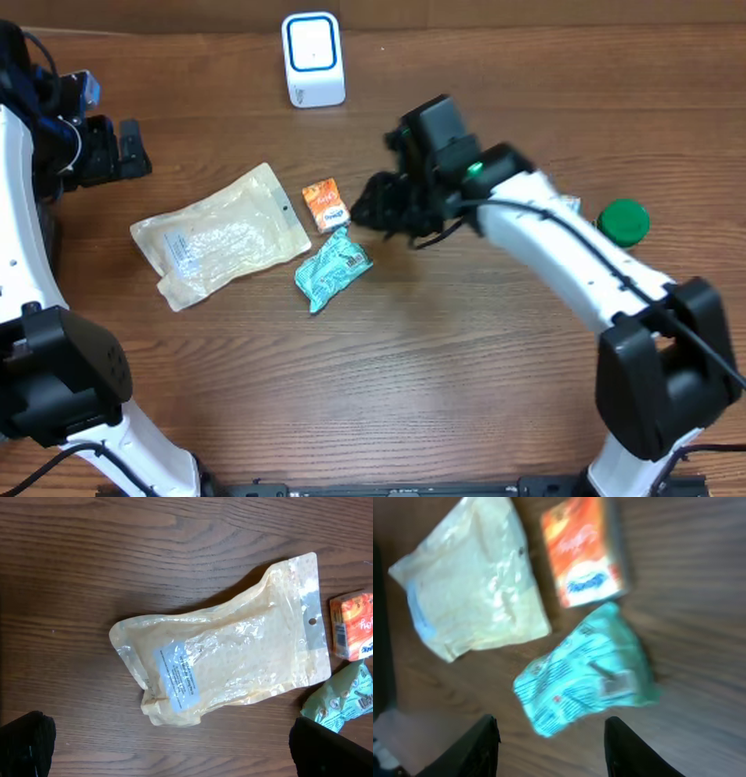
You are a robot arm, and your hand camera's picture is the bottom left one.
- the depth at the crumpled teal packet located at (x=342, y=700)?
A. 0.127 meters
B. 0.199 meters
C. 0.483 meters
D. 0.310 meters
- D
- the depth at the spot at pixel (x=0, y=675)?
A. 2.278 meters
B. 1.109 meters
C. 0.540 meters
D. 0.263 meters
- D
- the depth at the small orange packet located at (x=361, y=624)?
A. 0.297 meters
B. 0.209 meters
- A
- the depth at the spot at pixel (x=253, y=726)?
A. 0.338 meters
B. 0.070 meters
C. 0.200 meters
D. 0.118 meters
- A
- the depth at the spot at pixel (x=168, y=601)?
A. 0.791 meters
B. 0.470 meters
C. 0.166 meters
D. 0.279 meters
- D
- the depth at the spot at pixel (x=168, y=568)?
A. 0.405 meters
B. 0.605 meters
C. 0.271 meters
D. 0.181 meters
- C
